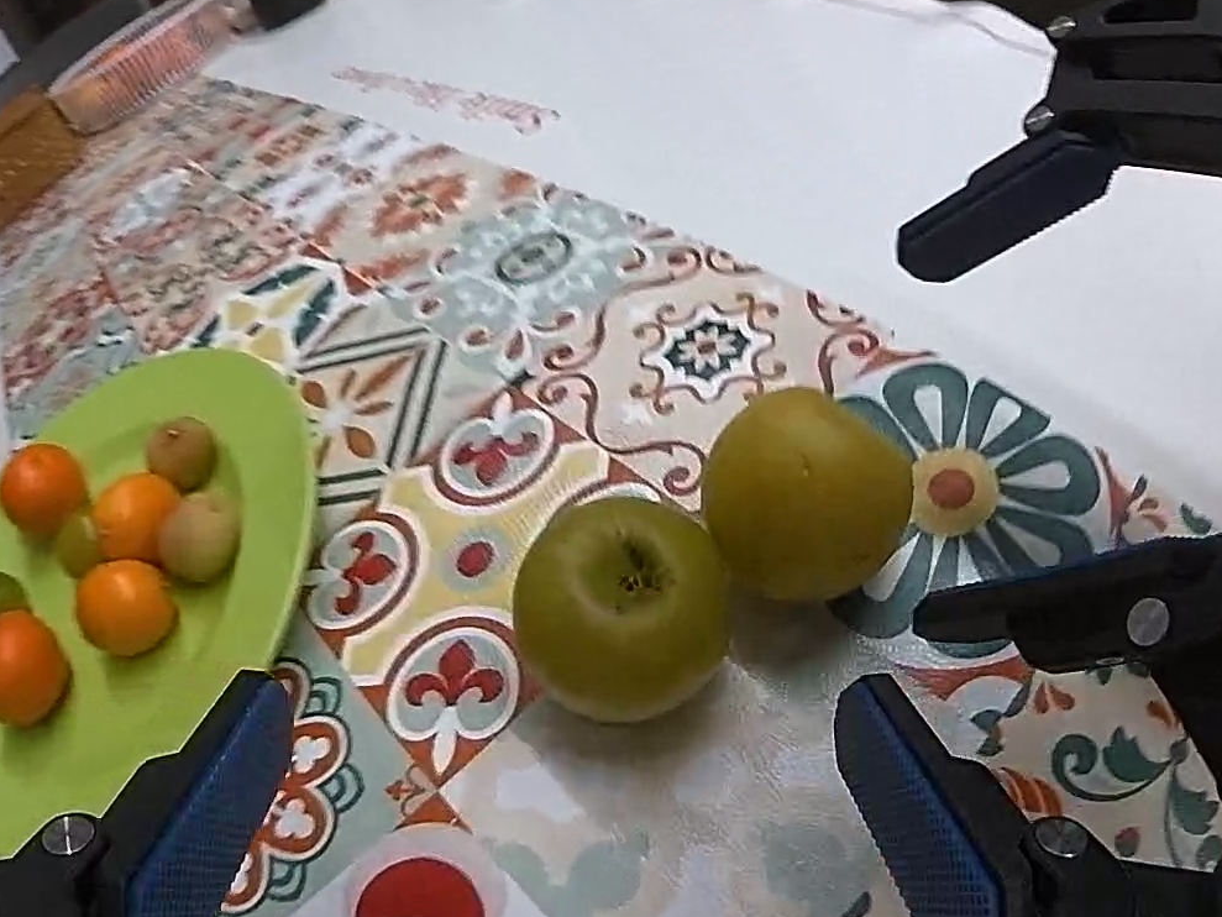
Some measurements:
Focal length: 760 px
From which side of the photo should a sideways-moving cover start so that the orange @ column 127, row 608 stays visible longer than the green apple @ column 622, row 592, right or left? right
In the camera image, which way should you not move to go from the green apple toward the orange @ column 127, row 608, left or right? right
